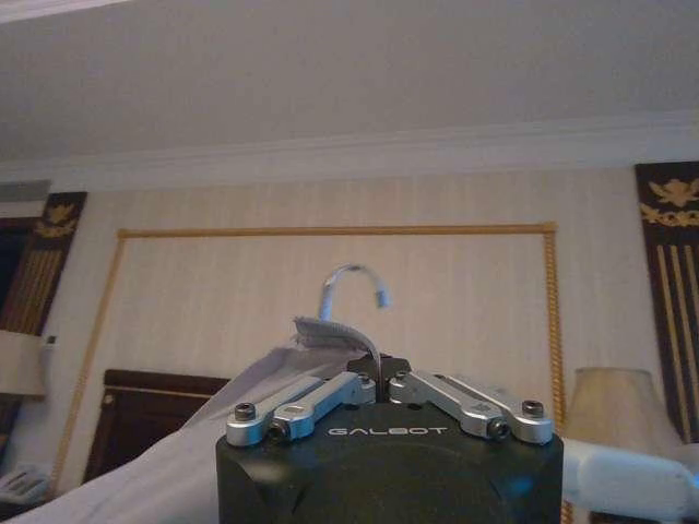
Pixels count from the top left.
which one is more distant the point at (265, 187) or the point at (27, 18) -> the point at (265, 187)
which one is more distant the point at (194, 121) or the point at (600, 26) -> the point at (194, 121)
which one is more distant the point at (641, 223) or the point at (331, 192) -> the point at (331, 192)
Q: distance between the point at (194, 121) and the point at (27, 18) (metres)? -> 0.79 meters
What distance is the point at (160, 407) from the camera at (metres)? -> 2.07 meters
